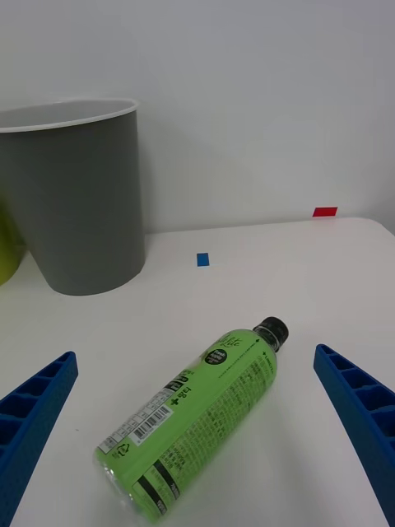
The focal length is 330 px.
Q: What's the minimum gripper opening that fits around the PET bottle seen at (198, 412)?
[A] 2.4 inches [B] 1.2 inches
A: A
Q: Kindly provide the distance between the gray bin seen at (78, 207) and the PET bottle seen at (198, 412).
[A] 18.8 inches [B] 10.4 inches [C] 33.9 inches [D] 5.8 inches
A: B
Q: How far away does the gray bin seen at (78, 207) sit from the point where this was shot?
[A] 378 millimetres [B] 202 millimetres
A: A
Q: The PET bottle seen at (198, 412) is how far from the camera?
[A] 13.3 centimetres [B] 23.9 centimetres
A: B
